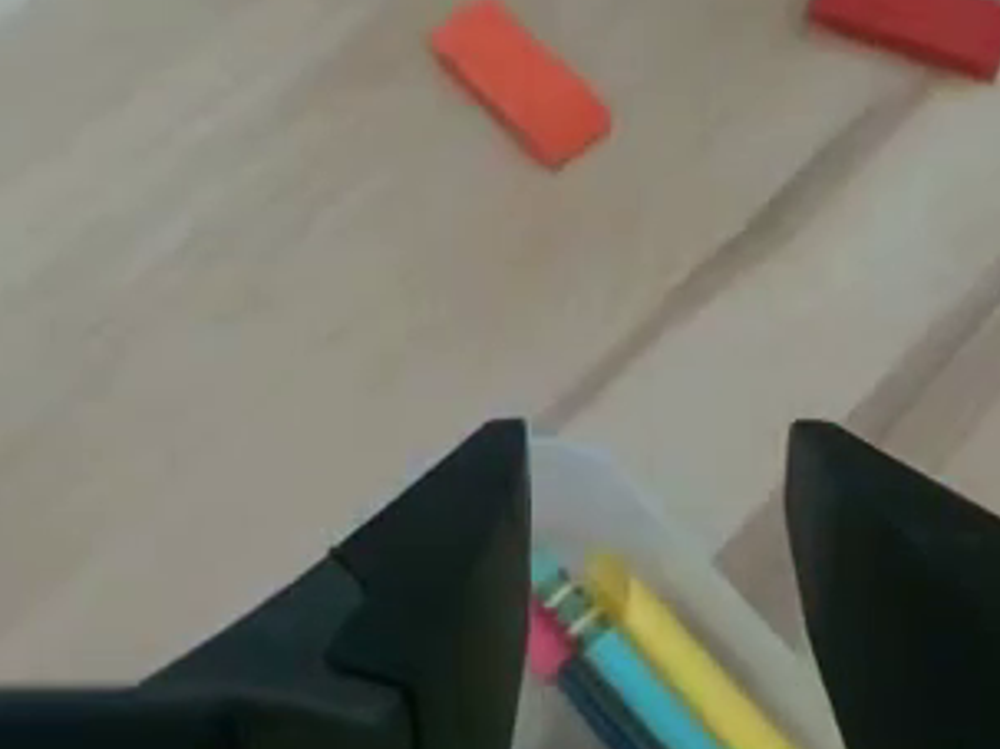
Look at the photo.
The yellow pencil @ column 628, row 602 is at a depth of 20.5 centimeters.
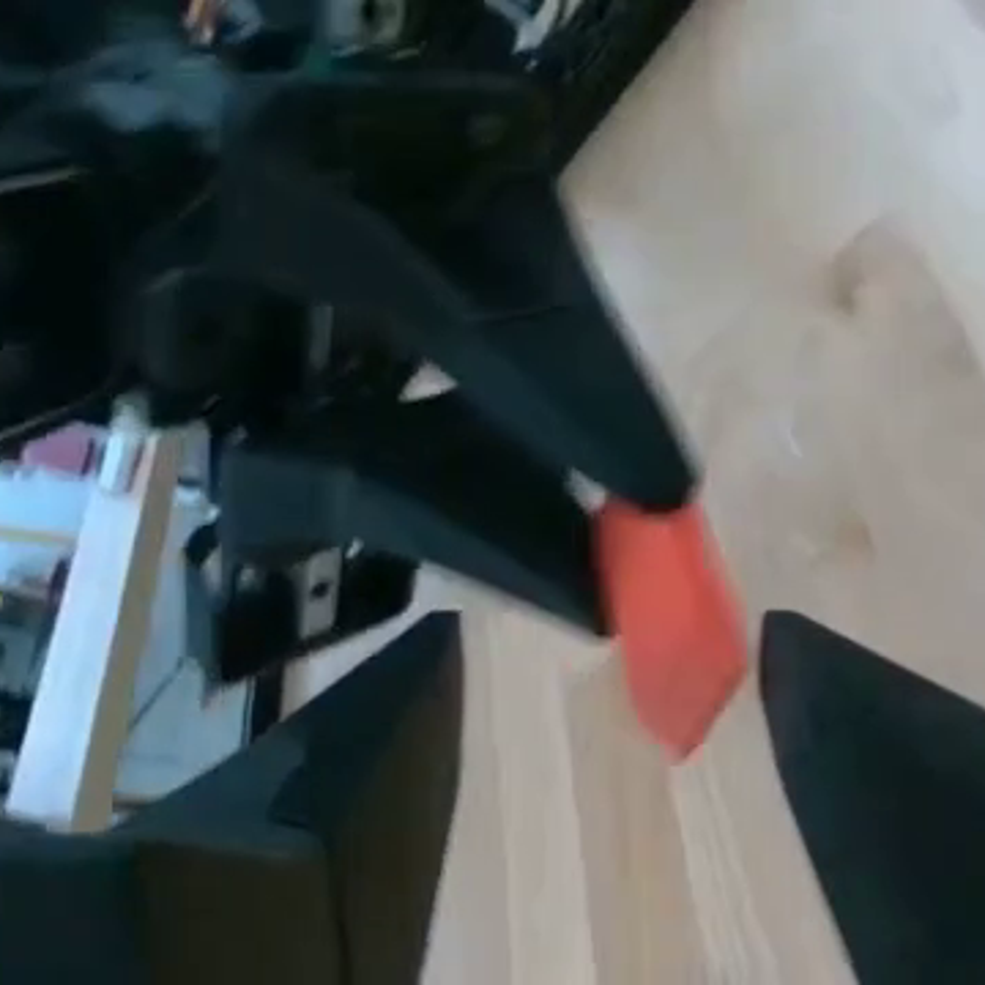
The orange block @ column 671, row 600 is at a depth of 11.4 centimeters.
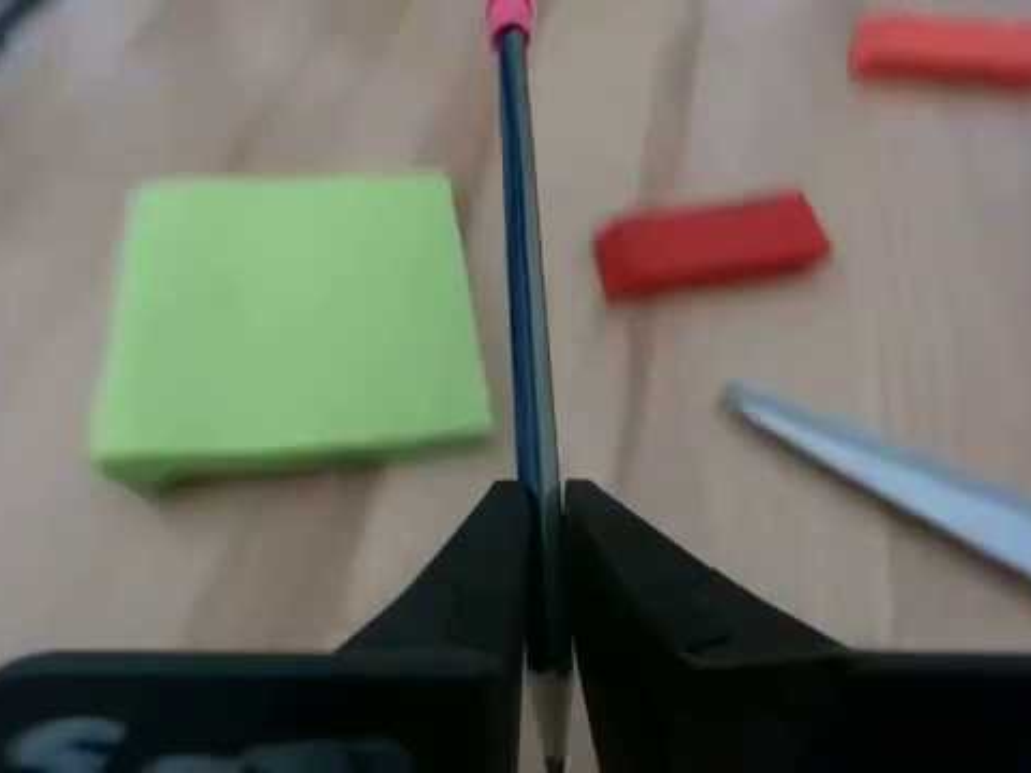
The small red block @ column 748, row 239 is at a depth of 15.4 centimeters.
